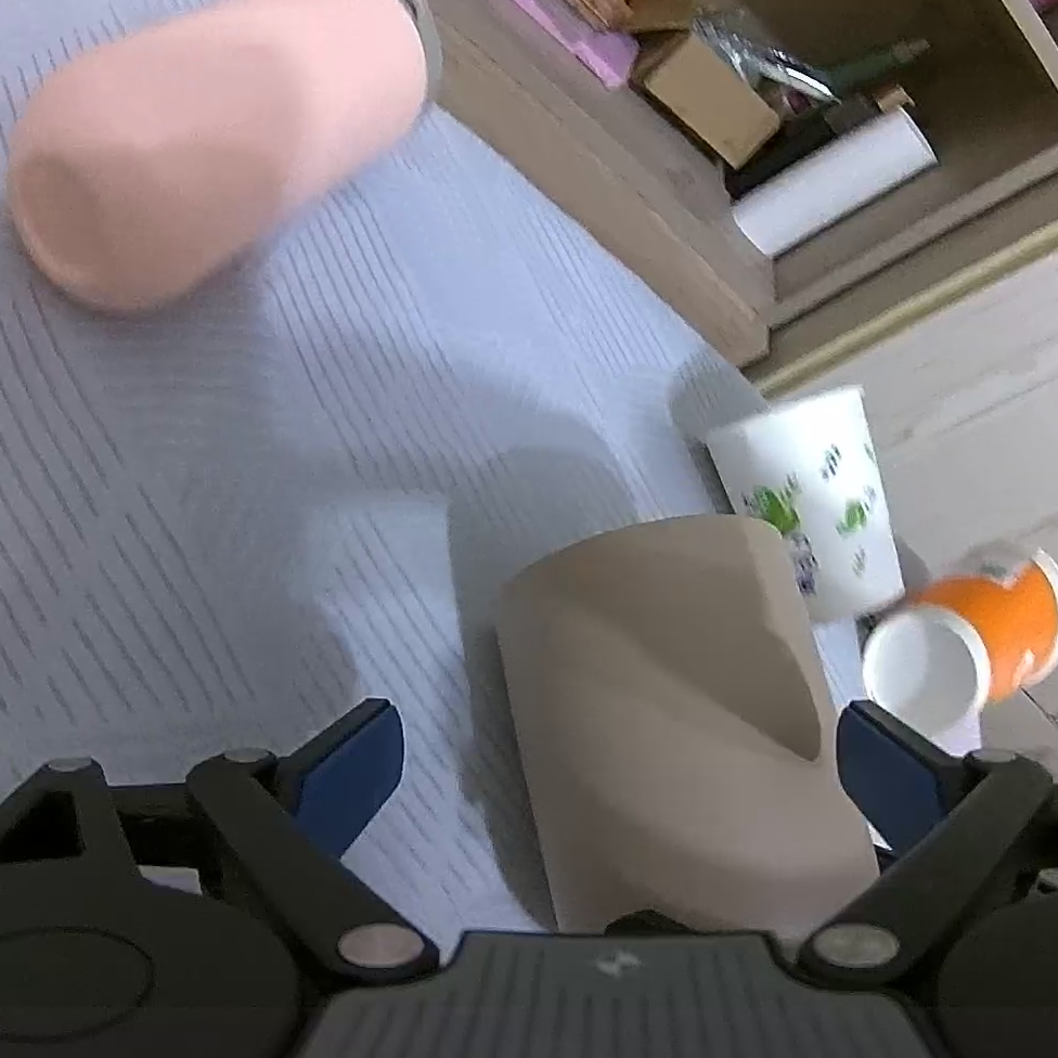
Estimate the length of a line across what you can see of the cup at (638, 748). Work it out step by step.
Actual span ≈ 6.6 cm
Opposite edges: (524, 775), (831, 705)
Span in pixels = √((831 − 524)² + (775 − 705)²) = 315 px
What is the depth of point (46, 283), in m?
0.14
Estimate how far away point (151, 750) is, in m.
0.13
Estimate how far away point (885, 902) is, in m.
0.07
